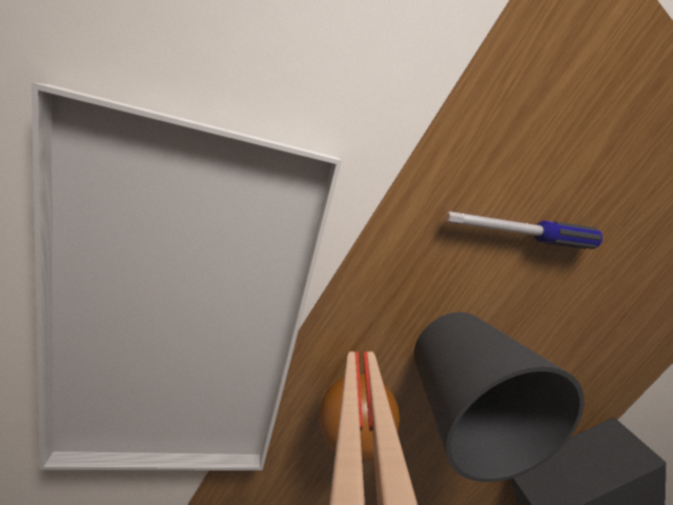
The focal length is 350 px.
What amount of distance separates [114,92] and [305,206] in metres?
0.113

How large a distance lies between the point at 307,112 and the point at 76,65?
113mm

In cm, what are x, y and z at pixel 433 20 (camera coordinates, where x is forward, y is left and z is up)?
(19.3, -5.3, 12.7)

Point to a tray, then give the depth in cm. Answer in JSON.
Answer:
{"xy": [165, 283], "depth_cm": 21.4}

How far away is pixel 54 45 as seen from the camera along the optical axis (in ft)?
0.544

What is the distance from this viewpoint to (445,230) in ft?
0.793

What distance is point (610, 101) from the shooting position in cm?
23.0

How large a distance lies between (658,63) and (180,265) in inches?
12.93

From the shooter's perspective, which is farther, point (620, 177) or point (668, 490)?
point (668, 490)

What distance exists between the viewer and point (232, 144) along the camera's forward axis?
19.3 cm

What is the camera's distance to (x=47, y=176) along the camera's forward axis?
0.178 m

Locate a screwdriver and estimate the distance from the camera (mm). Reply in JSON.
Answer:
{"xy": [539, 230], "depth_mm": 243}

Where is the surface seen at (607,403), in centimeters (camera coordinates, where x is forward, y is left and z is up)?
(34.8, -26.8, -14.9)

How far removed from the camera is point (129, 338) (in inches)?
8.77

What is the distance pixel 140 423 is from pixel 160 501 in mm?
88

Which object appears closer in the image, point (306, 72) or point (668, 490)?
point (306, 72)

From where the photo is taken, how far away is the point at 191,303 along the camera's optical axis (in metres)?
0.222

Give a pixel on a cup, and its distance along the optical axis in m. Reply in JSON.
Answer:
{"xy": [504, 412], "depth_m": 0.254}

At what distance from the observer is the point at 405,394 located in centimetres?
29.1
